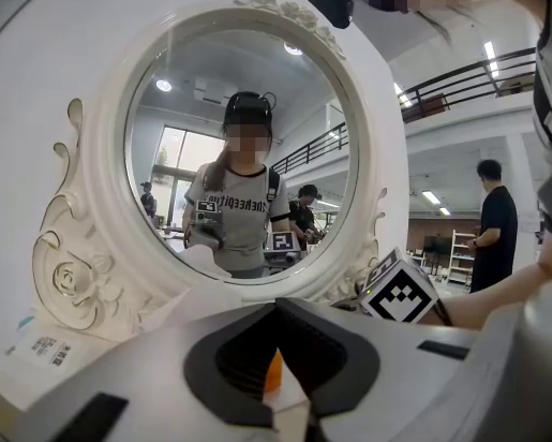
What depth would a depth sensor at the camera report for the surface at [187, 330]? (Unit: metres) Roughly is fine. Number only. 0.06
The surface at [356, 255] — depth? (Unit: metres) Roughly is fine. Number only. 0.30
Say the depth of the surface at [332, 298]. (Unit: metres) Roughly is fine. Number only. 0.29
Does the camera see the surface at [244, 296] from a shorter distance than the surface at [352, 141]? Reply YES or NO. YES.
Work out how far the surface at [352, 141] is from the surface at [332, 298]. (Unit: metres) Roughly is fine. Number only. 0.35
How far is the surface at [187, 330] located from the surface at [244, 296]? (Unit: metres) Roughly is fine. Number only. 0.15
